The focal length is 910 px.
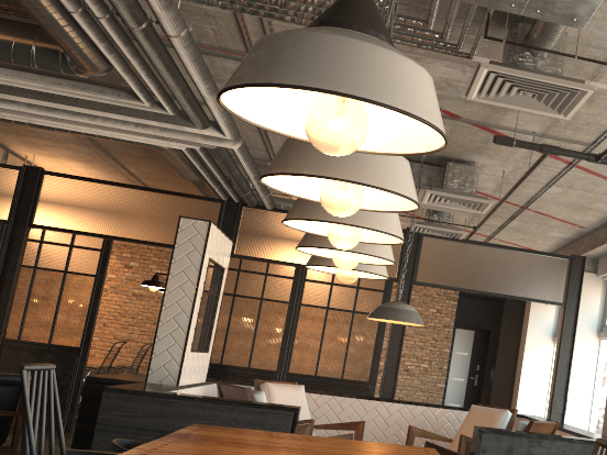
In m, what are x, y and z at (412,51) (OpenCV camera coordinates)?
(0.65, -1.09, 5.78)

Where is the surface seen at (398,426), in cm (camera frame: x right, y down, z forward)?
(96, 208, 971)

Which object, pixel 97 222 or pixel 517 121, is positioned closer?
pixel 517 121

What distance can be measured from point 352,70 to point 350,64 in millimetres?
12

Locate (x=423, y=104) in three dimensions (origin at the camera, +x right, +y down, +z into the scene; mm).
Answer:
(180, -191, 1446)

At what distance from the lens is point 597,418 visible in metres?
10.8

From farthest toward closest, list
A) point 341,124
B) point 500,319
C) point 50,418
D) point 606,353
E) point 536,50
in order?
point 500,319, point 606,353, point 536,50, point 50,418, point 341,124

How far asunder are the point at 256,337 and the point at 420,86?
10400 millimetres

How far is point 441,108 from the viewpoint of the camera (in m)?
6.88

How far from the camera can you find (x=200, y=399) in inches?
254

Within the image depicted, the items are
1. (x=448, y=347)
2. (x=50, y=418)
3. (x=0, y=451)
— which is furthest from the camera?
(x=448, y=347)

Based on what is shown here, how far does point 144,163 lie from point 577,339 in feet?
18.1

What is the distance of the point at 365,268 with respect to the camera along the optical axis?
13.2ft

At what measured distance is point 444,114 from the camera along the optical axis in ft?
23.1

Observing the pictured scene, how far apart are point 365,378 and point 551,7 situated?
8.08 metres

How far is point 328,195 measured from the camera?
2.18 metres

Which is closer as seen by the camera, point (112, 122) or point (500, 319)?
point (112, 122)

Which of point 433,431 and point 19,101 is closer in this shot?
point 19,101

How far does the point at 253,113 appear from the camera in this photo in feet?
5.47

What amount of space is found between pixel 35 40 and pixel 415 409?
5143 millimetres

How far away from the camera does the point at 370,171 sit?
6.77ft

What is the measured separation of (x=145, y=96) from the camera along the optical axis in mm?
6793

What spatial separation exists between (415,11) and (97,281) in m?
7.53
